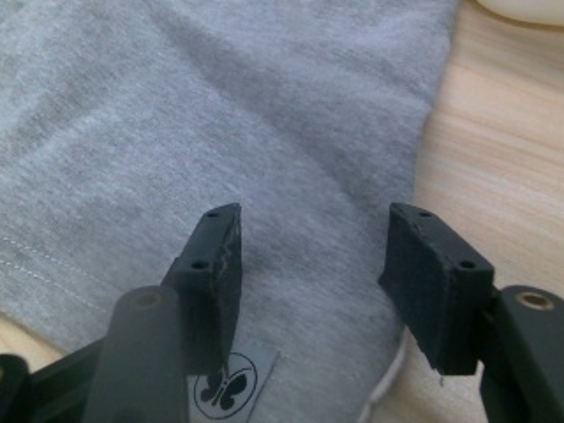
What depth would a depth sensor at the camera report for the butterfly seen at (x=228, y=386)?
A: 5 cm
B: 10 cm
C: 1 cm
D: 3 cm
B: 10 cm
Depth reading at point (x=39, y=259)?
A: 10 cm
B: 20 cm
A: 10 cm
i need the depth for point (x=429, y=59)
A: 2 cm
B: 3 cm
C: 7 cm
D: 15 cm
D: 15 cm
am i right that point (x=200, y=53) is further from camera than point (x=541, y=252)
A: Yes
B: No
A: Yes
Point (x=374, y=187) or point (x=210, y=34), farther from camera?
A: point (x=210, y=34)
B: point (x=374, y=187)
A: point (x=210, y=34)
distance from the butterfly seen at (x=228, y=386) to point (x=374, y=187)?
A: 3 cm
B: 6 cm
B: 6 cm
